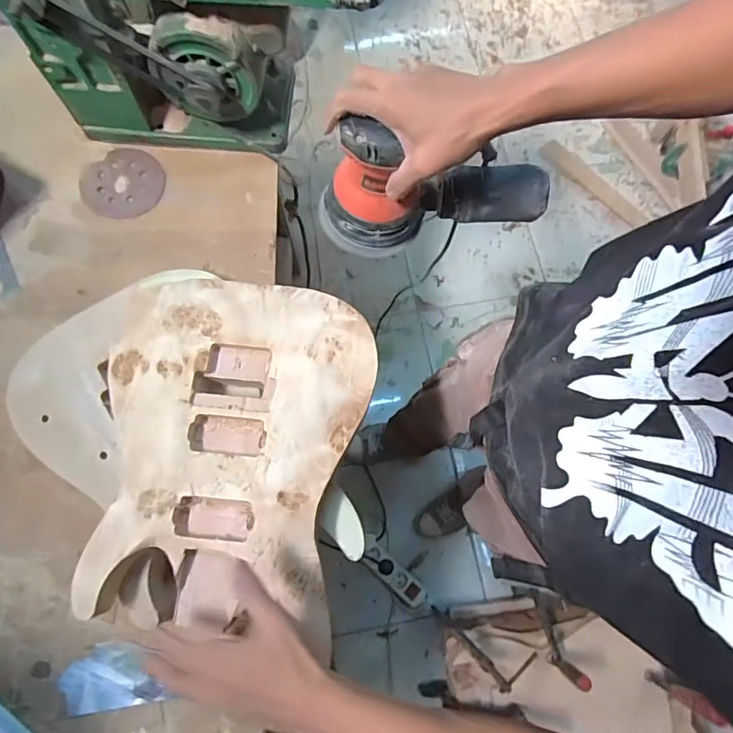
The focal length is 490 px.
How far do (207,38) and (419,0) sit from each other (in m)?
1.48

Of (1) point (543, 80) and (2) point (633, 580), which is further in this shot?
(1) point (543, 80)

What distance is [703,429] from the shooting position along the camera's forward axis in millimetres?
236

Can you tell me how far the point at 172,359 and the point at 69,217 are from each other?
1.108 ft

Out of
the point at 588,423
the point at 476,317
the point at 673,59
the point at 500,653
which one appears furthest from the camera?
the point at 476,317

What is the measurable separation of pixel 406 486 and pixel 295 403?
33.26 inches

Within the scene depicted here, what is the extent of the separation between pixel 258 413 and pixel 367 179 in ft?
0.89

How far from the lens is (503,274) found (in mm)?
1461

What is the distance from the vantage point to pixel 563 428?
1.117 feet

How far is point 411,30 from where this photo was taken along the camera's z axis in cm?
166.4

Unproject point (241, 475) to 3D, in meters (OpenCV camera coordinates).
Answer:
(-0.133, 0.116, 0.521)

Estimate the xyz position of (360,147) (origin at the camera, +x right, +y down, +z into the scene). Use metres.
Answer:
(-0.005, -0.197, 0.441)

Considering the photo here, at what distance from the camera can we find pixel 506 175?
0.54 metres

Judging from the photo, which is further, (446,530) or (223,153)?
(446,530)

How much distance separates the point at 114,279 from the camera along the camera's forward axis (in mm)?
677

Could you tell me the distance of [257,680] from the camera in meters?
0.40

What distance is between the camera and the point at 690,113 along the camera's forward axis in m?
0.38

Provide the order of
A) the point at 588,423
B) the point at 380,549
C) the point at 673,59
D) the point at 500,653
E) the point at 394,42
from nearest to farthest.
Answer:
the point at 588,423 < the point at 673,59 < the point at 500,653 < the point at 380,549 < the point at 394,42

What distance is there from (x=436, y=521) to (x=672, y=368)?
1075 millimetres

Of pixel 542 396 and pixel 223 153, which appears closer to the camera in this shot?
pixel 542 396

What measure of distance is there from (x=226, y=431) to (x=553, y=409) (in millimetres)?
362

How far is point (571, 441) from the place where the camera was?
1.102ft

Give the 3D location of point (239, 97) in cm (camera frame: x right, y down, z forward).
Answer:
(-16.8, -35.8, 65.0)
